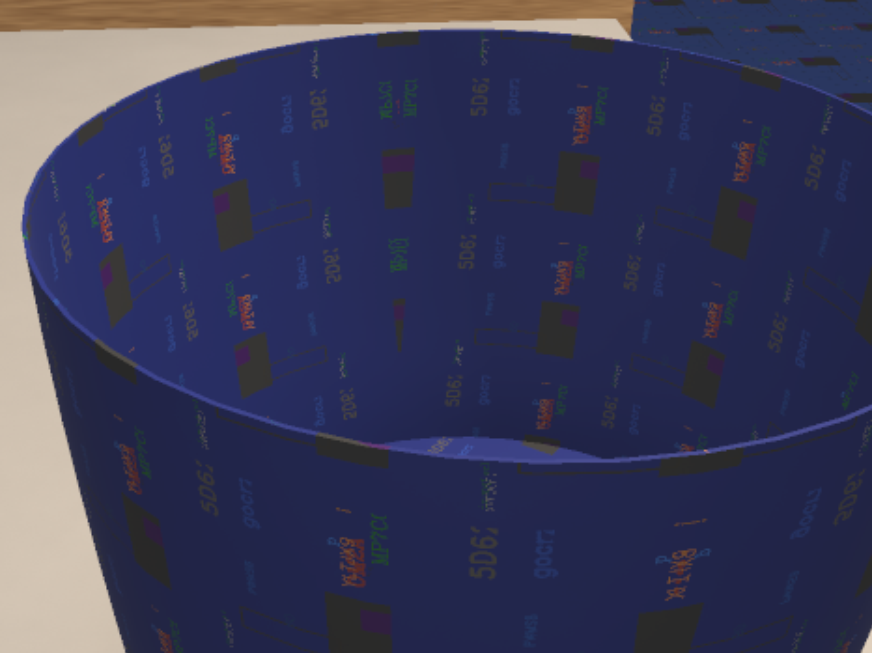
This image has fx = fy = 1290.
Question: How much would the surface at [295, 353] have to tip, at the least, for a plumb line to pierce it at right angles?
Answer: 85 degrees

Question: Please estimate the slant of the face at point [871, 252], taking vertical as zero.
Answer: 3 degrees

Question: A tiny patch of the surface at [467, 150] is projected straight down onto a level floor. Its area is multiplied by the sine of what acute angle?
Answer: 3 degrees

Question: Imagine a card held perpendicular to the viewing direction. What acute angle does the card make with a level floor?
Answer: 59 degrees

